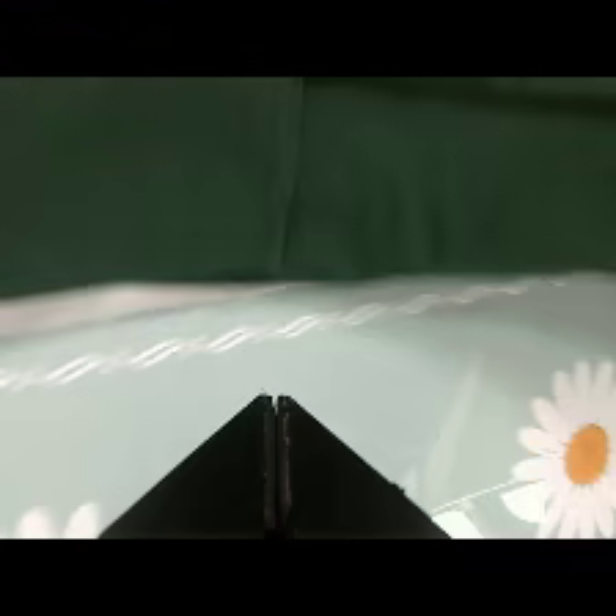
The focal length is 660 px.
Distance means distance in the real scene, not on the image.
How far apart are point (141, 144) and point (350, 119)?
0.102 m

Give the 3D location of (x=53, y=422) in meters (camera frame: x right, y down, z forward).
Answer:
(-0.095, 0.042, 0.268)

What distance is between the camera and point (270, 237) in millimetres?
303

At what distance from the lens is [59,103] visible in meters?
0.260

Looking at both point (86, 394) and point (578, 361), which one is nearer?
point (86, 394)

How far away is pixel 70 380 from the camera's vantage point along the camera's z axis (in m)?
0.270

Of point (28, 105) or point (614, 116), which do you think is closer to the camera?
point (28, 105)

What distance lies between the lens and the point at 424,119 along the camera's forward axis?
333mm

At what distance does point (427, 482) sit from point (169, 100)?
230mm

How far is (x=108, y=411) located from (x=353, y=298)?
0.415 feet

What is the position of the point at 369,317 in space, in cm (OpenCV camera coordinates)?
(4.1, 0.0, 32.8)

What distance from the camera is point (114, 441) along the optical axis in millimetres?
279

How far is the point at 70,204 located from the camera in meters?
0.265

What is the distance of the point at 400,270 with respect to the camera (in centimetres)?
33.4

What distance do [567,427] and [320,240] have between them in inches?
7.79

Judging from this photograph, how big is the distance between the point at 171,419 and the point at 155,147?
117 millimetres

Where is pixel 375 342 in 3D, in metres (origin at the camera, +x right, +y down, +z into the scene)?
(0.044, 0.012, 0.331)

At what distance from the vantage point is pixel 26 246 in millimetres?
259

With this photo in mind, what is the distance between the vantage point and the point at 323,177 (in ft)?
1.023

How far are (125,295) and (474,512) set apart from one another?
22.6 centimetres
